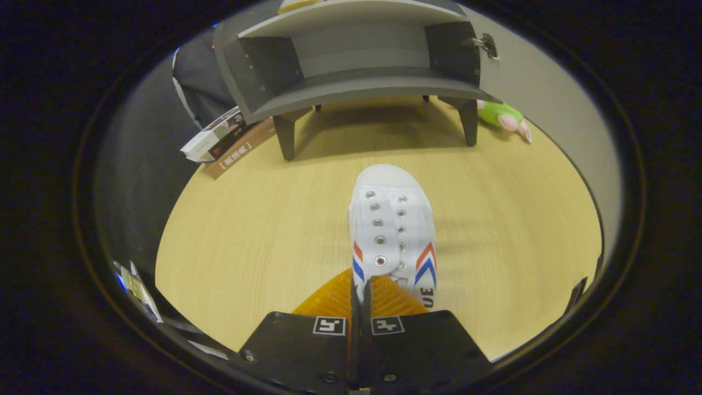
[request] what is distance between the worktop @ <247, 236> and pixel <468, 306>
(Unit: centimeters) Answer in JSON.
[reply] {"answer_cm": 32.4}
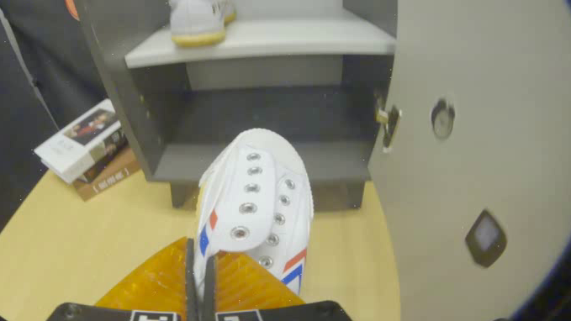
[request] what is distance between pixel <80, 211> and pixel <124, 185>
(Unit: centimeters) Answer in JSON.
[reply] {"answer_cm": 13.5}
